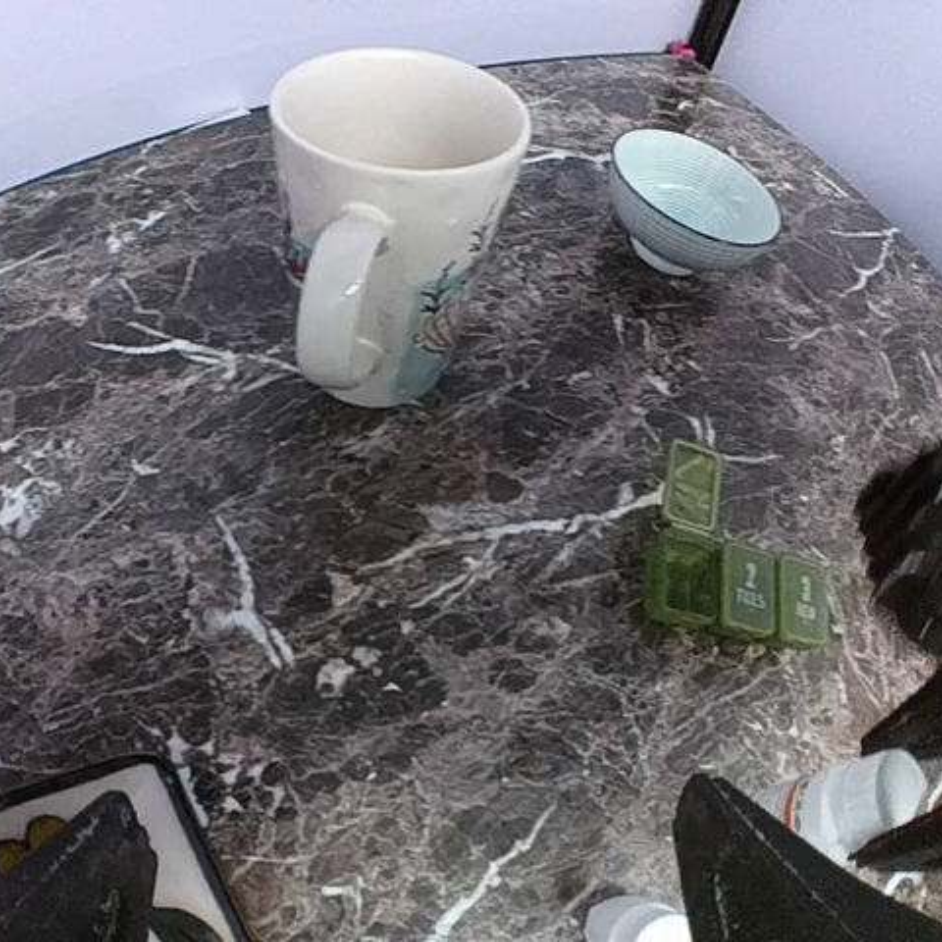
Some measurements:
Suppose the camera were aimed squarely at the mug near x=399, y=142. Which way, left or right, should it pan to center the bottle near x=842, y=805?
right
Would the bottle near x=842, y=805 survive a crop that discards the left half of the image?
yes
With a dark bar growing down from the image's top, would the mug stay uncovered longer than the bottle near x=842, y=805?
no
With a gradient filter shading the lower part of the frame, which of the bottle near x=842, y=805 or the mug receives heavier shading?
the bottle
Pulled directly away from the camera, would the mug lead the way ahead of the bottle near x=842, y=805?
yes
